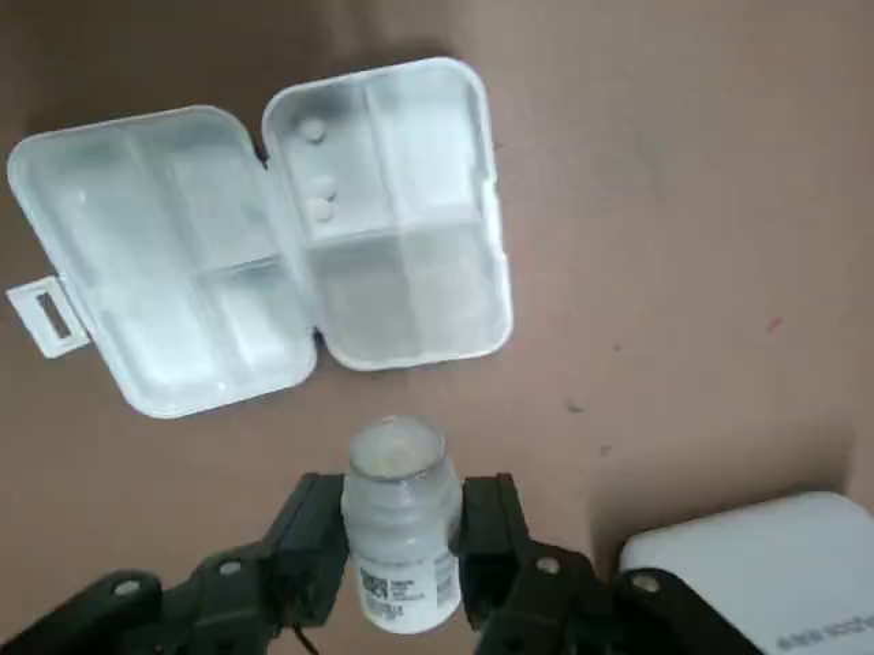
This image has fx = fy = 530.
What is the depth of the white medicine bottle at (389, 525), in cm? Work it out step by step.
Actual size ~ 2.6 cm
Edges: (346, 525), (458, 525)
Size in pixels = 458 - 346 = 112 px
Distance from the camera = focal length * actual size / size in pixels = 530 * 2.6 / 112 = 12.3 cm
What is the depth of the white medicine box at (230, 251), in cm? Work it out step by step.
Actual size ~ 16.3 cm
Edges: (8, 295), (496, 200)
Size in pixels = sqrt((496 - 8)**2 + (295 - 200)**2) = 497 px
Distance from the camera = focal length * actual size / size in pixels = 530 * 16.3 / 497 = 17.4 cm
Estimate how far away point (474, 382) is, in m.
0.248
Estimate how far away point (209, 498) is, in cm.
26.3
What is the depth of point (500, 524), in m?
0.118
